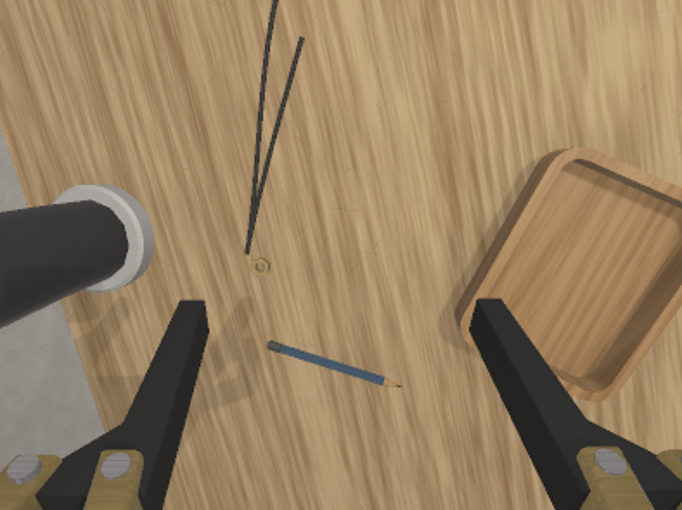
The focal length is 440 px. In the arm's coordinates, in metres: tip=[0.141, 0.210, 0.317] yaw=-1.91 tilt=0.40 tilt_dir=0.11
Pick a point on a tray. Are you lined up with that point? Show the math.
Tray: at (596, 265)
Where the gripper would land: (368, 220)
Gap right in the image ≈ 0.161 m
Gap up in the image ≈ -0.028 m
Image right, in the arm's axes = (cos(yaw), sin(yaw)) = (cos(-1.91), sin(-1.91)) = (-0.333, -0.943)
Image up, in the arm's axes = (-sin(yaw), cos(yaw)) = (0.943, -0.333)
Move = gap right × image right + gap up × image up = 0.161 × (-0.333, -0.943) + (-0.028) × (0.943, -0.333) = (-0.080, -0.142) m
New position = tip + move = (0.141, 0.210) + (-0.080, -0.142) = (0.061, 0.068) m
Length of the move = √((-0.080)² + (-0.142)²) = 0.163 m
Lined up (within 0.02 m)? 0.163 ≥ 0.02, so no
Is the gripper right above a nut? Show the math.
Nut: at (257, 270)
Where the gripper would land: (368, 220)
Gap right in the image ≈ -0.087 m
Gap up in the image ≈ -0.041 m
Image right, in the arm's axes = (cos(yaw), sin(yaw)) = (cos(-1.91), sin(-1.91)) = (-0.333, -0.943)
Image up, in the arm's axes = (-sin(yaw), cos(yaw)) = (0.943, -0.333)
Move = gap right × image right + gap up × image up = -0.087 × (-0.333, -0.943) + (-0.041) × (0.943, -0.333) = (-0.010, 0.096) m
New position = tip + move = (0.141, 0.210) + (-0.010, 0.096) = (0.131, 0.306) m
Length of the move = √((-0.010)² + 0.096²) = 0.097 m
Lined up (within 0.02 m)? 0.097 ≥ 0.02, so no
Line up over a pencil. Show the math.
Pencil: at (329, 363)
Where the gripper would land: (368, 220)
Gap right in the image ≈ -0.027 m
Gap up in the image ≈ -0.117 m
Image right, in the arm's axes = (cos(yaw), sin(yaw)) = (cos(-1.91), sin(-1.91)) = (-0.333, -0.943)
Image up, in the arm's axes = (-sin(yaw), cos(yaw)) = (0.943, -0.333)
Move = gap right × image right + gap up × image up = -0.027 × (-0.333, -0.943) + (-0.117) × (0.943, -0.333) = (-0.101, 0.064) m
New position = tip + move = (0.141, 0.210) + (-0.101, 0.064) = (0.040, 0.274) m
Length of the move = √((-0.101)² + 0.064²) = 0.120 m
Lined up already (within 0.02 m)? 0.120 ≥ 0.02, so no
